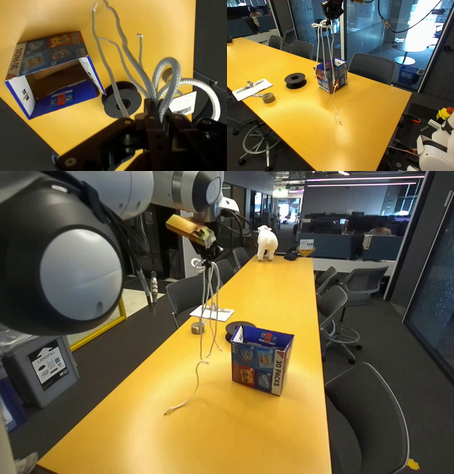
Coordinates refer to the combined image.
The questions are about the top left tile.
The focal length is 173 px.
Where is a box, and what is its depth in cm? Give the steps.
Position in the image: (52, 52)
Edges: (7, 87), (90, 59)
Span in the image = √((90 - 7)² + (87 - 59)²) = 88 px
Actual span ≈ 24.7 cm
Depth = focal length × actual span / span in the image = 173 × 24.7 / 88 = 48.6 cm
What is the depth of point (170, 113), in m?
0.136
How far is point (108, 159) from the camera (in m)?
0.101
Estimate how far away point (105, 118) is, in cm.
97.9
